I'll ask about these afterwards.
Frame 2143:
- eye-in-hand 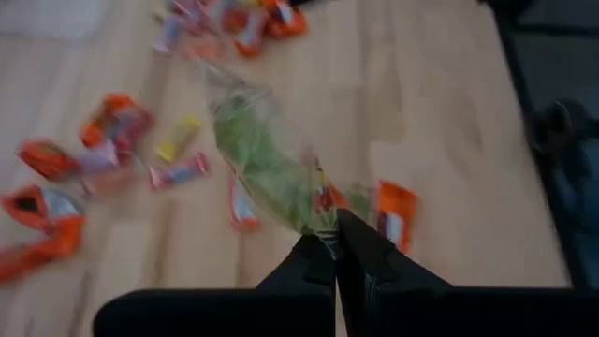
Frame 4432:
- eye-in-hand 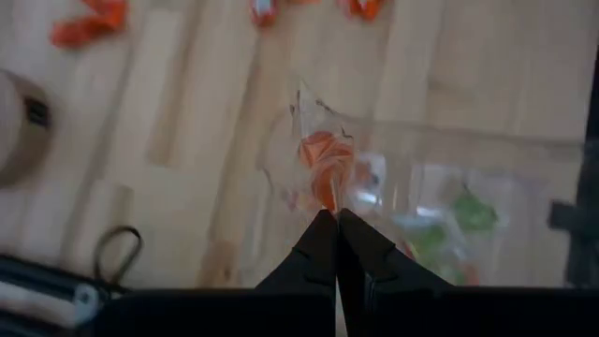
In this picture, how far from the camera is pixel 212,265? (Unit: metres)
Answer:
approx. 0.307 metres
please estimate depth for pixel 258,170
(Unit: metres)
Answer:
approx. 0.313 metres
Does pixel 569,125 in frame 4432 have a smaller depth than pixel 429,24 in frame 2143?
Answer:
yes
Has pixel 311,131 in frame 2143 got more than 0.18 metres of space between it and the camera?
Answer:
yes
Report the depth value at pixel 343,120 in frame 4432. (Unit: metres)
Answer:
approx. 0.309 metres
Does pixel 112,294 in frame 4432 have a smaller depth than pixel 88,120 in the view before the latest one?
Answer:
yes
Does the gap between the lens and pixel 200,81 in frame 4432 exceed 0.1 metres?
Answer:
yes
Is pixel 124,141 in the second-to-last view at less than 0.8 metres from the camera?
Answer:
yes
